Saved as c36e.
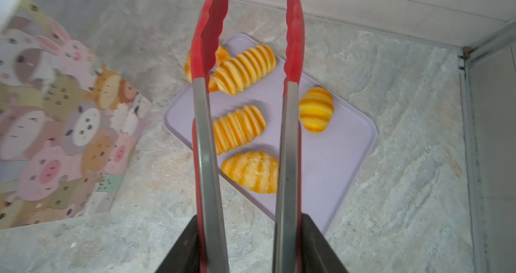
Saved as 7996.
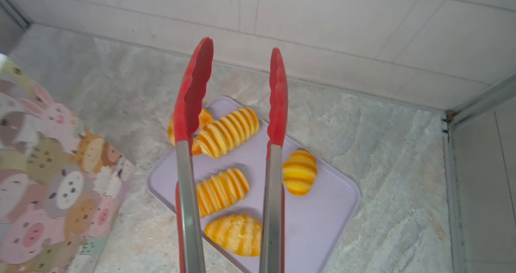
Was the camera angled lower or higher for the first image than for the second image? Lower.
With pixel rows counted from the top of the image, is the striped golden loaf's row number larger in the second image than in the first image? Yes.
